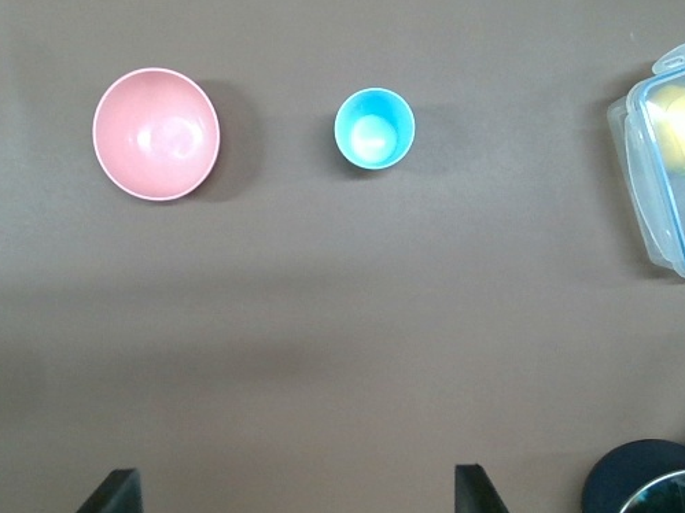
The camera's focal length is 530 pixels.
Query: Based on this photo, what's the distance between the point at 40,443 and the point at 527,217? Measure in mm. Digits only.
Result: 646
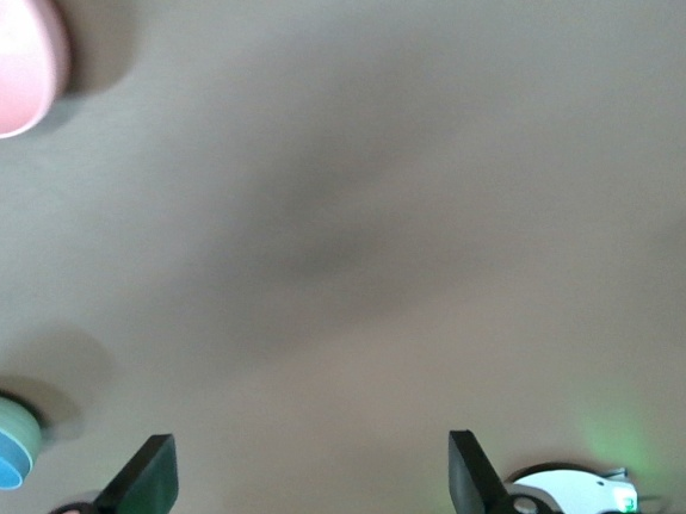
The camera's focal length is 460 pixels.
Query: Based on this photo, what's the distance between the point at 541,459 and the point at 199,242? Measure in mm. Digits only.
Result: 476
